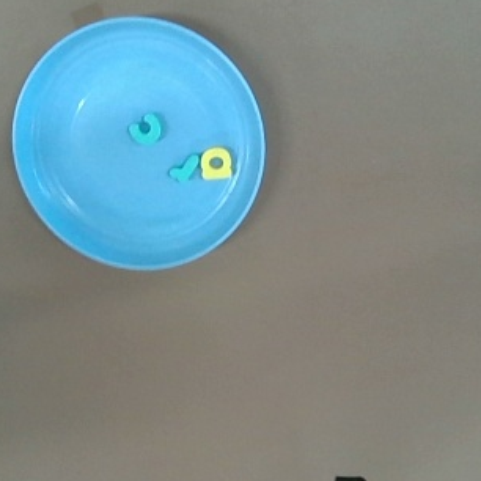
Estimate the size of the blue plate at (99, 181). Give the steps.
Real size: about 19.7 cm
Edge pixels: (139, 18), (139, 268)
Apparent size = 268 - 18 = 250 px
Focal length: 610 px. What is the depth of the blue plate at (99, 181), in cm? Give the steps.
Distance from the camera = focal length * real size / apparent size = 610 * 19.7 / 250 = 48.1 cm
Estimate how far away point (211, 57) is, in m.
0.45
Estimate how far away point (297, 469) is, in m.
0.61
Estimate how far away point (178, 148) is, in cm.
49.5
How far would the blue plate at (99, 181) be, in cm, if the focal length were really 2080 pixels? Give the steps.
Distance from the camera = focal length * real size / apparent size = 2080 * 19.7 / 250 = 163.9 cm
